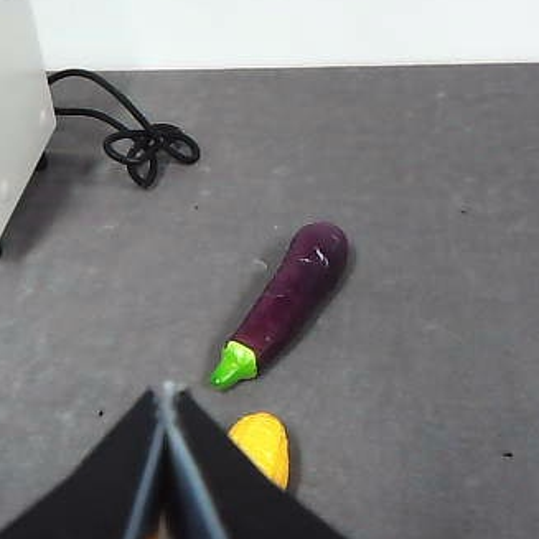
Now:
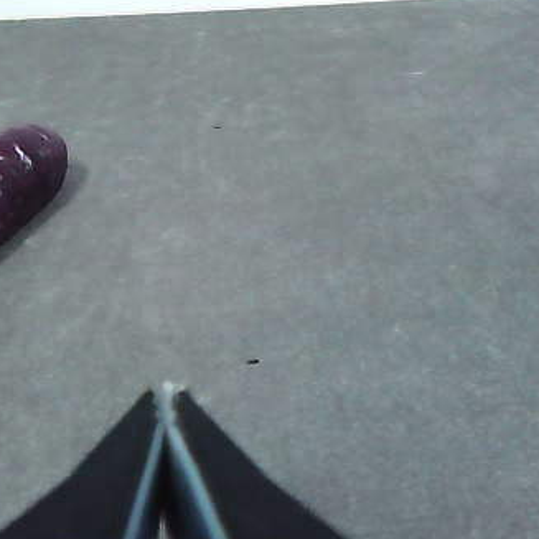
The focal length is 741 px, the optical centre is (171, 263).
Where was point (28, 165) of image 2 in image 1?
[326, 264]
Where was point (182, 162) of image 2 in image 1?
[436, 250]
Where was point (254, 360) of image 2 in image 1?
[509, 453]
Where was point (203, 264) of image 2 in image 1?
[462, 358]
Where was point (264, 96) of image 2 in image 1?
[504, 178]
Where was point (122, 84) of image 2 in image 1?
[375, 155]
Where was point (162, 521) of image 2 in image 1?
on the gripper
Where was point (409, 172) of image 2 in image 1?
out of view
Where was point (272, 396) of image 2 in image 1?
[524, 485]
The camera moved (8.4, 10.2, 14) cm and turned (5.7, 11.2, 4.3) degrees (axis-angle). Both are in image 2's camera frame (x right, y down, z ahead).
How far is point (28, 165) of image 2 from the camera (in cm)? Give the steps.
In image 1: (326, 264)
Lens distortion: small
Without the rotation = (326, 264) rotated by (-5.7, -11.2, -4.3) degrees = (182, 331)
Disparity in y = 331 - 165 = 166 px
Pixels from centre = 331 - 263 = 68 px
Depth = (focal length * move down - pixels from centre * move ahead) / disparity = (741 * 10.2 - 68 * 14) / 166 = (7558.2 - 952) / 166 = 6606.2 / 166 = 39.8 cm
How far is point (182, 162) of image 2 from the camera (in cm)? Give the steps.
In image 1: (436, 250)
Lens distortion: small
Without the rotation = (436, 250) rotated by (-5.7, -11.2, -4.3) degrees = (283, 309)
Disparity in y = 309 - 162 = 147 px
Pixels from centre = 309 - 263 = 46 px
Depth = (focal length * move down - pixels from centre * move ahead) / disparity = (741 * 10.2 - 46 * 14) / 147 = (7558.2 - 644) / 147 = 6914.2 / 147 = 47.0 cm
